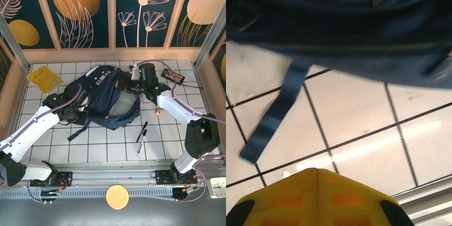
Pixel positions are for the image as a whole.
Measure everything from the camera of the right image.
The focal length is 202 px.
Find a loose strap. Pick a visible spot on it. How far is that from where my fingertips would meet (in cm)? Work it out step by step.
Where the fingertips would meet: at (314, 178), depth ≈ 9.4 cm
Loose strap: at (274, 120), depth ≈ 26.1 cm
Ahead = object depth - fingertip depth = 26.1 - 9.4 = 16.7 cm
Right of the fingertips ≈ -4.9 cm
Down from the fingertips ≈ -1.5 cm
Total distance = √(ahead² + right² + down²) = √(16.7² + (-4.9)² + (-1.5)²) = 17.5 cm
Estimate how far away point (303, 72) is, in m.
0.250
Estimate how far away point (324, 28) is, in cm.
19.4
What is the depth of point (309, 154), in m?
0.273
